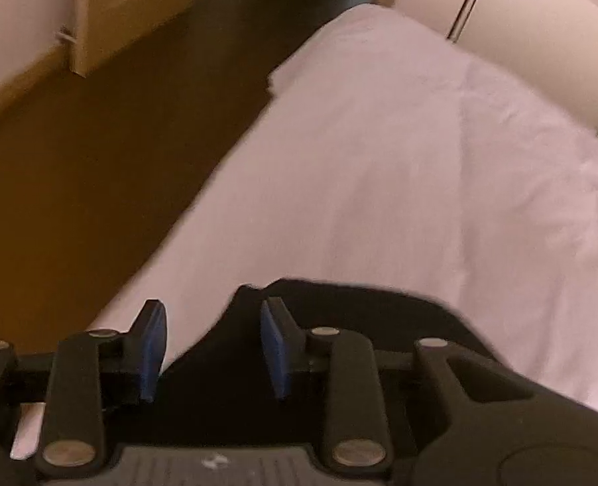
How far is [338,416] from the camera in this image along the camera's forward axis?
0.075 meters

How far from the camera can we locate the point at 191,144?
1.428 meters

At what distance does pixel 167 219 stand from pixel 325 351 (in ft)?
3.827

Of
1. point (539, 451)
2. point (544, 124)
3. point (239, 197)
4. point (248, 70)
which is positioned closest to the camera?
point (539, 451)

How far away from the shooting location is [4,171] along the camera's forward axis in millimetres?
1108

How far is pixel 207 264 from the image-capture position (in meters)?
0.431

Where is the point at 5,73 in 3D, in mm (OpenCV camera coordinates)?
(-832, -479, 1177)

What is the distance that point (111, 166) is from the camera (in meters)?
1.262

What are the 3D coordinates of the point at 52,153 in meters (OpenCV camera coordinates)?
(-0.663, -0.237, 1.206)

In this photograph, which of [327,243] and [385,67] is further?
[385,67]

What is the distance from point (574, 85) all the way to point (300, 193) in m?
1.801

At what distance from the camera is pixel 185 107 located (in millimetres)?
1528

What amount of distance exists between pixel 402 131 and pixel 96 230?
77.2cm

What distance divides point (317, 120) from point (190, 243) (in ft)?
0.948

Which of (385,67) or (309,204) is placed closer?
(309,204)

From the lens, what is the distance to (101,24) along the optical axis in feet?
4.591

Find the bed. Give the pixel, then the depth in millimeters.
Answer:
(459, 180), 697 millimeters

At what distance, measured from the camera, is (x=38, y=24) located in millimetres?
1201
